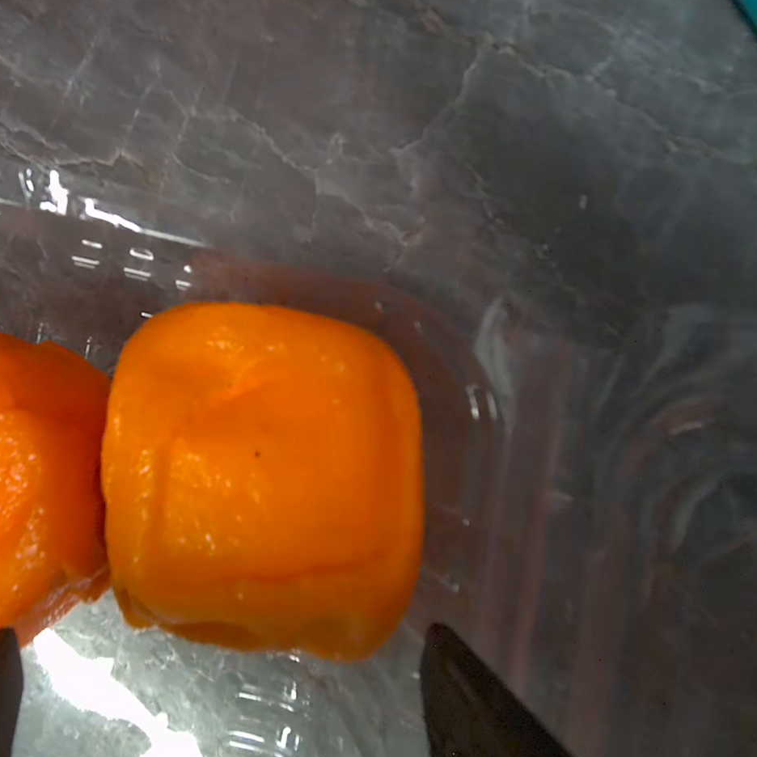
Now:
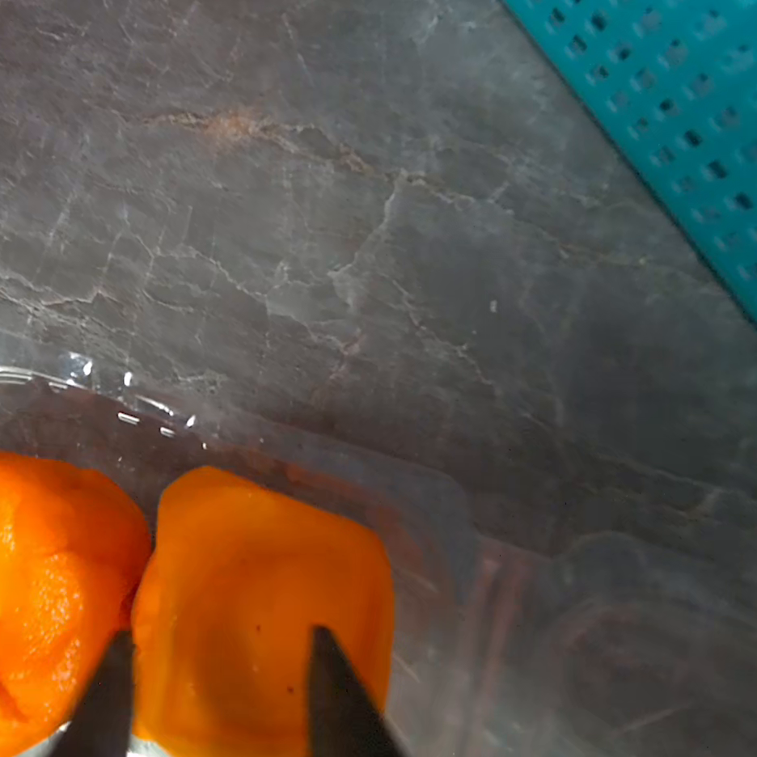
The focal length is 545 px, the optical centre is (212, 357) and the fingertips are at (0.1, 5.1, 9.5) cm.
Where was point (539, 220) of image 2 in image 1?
[645, 104]
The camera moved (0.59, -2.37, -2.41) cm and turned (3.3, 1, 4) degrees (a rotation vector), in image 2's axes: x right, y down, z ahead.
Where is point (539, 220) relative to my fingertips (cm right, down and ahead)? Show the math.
Match in image 1: (645, 104)
Lens distortion: small
Without the rotation = (645, 104) rotated by (-3.3, -1, -4) degrees = (602, 116)
Disparity in y = 116 − 220 = -104 px
Pixels from centre = 116 − 357 = -241 px
Depth = (focal length × move down − pixels from centre × move ahead) ÷ disparity = (545 × (-2.37) − (-241) × (-2.41)) ÷ (-104) = (-1291.65 − 580.81) ÷ (-104) = -1872.46 ÷ (-104) = 18.0 cm
Right of the camera ≈ 10.8 cm
Down from the camera ≈ -4.2 cm
From the fingertips = (right, down, depth) − fingertips = (10.8, -4.2, 18.0) − (0.1, 5.1, 9.5) = (10.7, -9.3, 8.5) cm
Between the fingers? no
